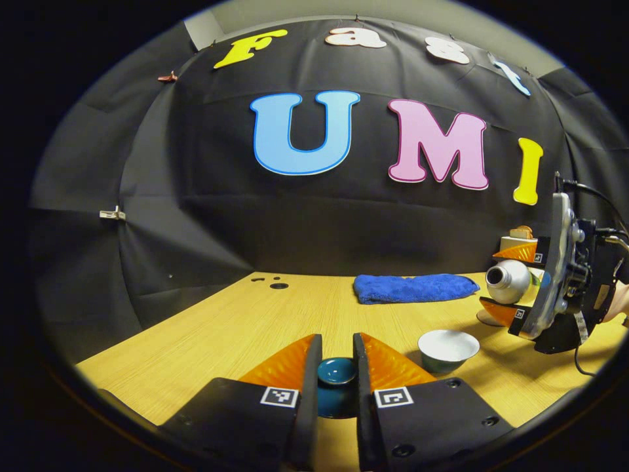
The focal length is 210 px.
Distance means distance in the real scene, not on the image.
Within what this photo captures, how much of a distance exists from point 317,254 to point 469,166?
597 millimetres

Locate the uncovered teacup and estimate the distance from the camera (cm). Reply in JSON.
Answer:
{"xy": [447, 348], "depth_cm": 18.5}

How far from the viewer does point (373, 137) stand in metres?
0.532

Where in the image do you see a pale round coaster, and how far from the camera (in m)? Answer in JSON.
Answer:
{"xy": [485, 318], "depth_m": 0.285}

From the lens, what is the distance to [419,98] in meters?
0.482

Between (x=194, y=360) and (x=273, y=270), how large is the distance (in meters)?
0.489

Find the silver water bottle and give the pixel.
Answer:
[508, 280]

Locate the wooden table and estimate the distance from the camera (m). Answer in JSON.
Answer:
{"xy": [233, 327], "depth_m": 0.319}

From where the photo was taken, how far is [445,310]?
366 mm

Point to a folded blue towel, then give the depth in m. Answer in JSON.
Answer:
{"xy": [415, 288], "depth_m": 0.470}

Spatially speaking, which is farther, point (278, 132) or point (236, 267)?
point (236, 267)

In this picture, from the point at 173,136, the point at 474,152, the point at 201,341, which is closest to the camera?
the point at 201,341

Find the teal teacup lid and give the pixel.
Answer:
(337, 374)

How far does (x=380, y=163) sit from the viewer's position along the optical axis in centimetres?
54.8

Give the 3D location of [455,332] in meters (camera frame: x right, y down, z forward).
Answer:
(0.184, 0.147, 0.205)

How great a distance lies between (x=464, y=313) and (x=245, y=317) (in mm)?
454

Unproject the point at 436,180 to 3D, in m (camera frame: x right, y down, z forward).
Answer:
(0.361, -0.194, 0.535)

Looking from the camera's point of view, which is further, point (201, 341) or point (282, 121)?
point (282, 121)

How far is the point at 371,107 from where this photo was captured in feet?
1.673

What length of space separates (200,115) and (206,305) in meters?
0.685

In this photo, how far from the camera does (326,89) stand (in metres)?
0.506

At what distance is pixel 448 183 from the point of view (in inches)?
20.95

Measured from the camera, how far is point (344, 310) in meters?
0.419
